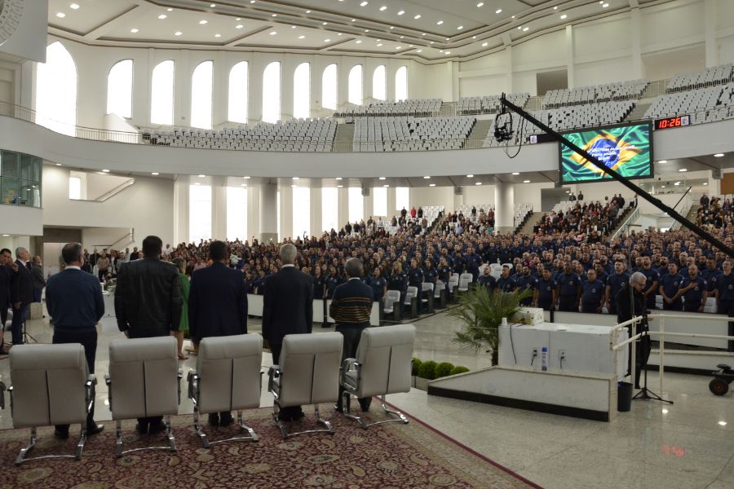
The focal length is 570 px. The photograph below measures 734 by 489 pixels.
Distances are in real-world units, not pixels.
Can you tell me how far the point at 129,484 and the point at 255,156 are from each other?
22.7m

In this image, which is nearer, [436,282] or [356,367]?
[356,367]

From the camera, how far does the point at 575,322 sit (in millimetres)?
9969

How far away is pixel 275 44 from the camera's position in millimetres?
34594

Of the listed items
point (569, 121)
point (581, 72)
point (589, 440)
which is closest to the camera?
point (589, 440)

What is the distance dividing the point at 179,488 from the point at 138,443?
3.55ft

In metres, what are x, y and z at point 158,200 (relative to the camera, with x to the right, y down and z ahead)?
(-10.47, -2.23, 28.45)

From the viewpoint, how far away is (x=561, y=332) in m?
6.63

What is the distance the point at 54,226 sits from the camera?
25.7 meters

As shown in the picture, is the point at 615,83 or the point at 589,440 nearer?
the point at 589,440

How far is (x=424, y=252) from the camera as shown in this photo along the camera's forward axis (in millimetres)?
17875

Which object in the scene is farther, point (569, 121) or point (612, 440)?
point (569, 121)

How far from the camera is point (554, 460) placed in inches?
179

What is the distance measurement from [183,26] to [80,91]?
6349 mm

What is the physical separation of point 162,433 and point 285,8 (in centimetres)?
2725

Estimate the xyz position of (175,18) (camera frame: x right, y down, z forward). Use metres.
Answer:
(-9.66, -11.43, 28.61)

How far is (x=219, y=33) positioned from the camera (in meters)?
31.6

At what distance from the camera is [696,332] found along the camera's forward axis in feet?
28.5

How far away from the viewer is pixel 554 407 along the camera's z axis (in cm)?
589

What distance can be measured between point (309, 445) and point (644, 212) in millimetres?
27399

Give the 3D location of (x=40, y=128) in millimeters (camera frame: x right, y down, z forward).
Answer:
(-11744, -4179, 20359)

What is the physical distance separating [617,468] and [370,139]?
23.7m

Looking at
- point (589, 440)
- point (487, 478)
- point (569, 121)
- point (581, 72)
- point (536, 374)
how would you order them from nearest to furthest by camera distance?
point (487, 478) → point (589, 440) → point (536, 374) → point (569, 121) → point (581, 72)
